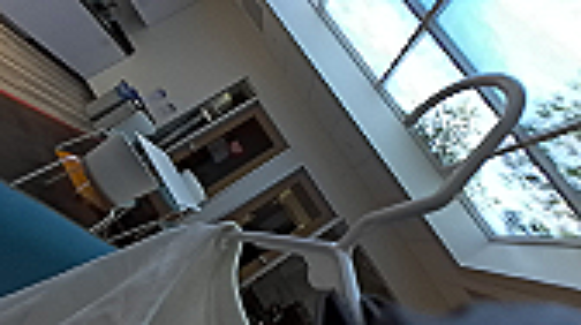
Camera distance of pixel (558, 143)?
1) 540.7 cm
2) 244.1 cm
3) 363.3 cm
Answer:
2
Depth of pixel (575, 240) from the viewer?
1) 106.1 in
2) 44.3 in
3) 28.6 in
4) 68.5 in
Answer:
1
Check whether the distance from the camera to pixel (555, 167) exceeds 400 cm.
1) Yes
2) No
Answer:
2
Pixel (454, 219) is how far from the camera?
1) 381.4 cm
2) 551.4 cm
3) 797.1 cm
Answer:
1
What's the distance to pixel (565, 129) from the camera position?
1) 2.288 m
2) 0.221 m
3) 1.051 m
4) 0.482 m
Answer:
1
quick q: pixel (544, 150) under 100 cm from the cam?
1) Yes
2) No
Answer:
2
